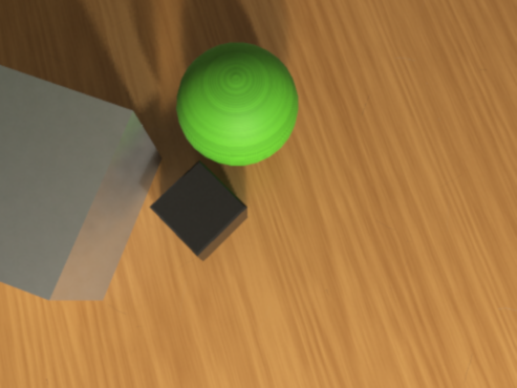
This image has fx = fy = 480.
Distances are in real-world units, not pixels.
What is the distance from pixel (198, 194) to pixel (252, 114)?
5.1 cm
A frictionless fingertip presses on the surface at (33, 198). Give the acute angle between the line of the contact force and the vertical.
0 deg
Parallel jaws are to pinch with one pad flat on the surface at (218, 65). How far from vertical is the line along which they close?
22 deg
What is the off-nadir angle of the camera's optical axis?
12 deg
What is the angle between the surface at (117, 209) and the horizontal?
90 deg
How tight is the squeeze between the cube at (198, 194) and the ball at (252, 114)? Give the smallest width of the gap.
0.4 cm
